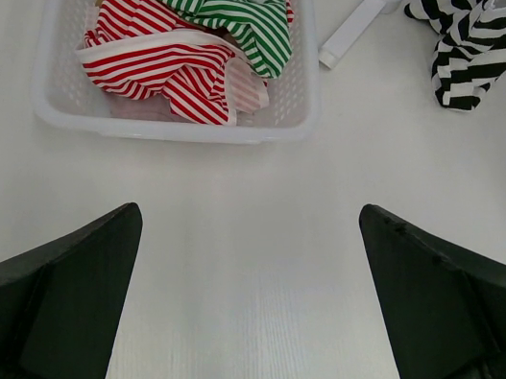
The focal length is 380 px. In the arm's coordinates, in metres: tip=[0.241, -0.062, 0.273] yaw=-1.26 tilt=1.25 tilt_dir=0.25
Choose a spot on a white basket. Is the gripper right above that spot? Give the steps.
White basket: pixel (181, 130)
Spot straight below the gripper: (208, 277)
Error right in the image ≈ -0.037 m
Error up in the image ≈ 0.117 m
Image right, in the arm's axes = (cos(yaw), sin(yaw)) = (cos(-1.26), sin(-1.26)) = (0.306, -0.952)
Image up, in the arm's axes = (-sin(yaw), cos(yaw)) = (0.952, 0.306)
Move = error right * image right + error up * image up = -0.037 * (0.306, -0.952) + 0.117 * (0.952, 0.306) = (0.100, 0.071) m
New position = tip + move = (0.241, -0.062) + (0.100, 0.071) = (0.341, 0.009) m
Distance to move = sqrt(0.100^2 + 0.071^2) = 0.123 m
Lined up (within 0.02 m)? 0.123 >= 0.02, so no
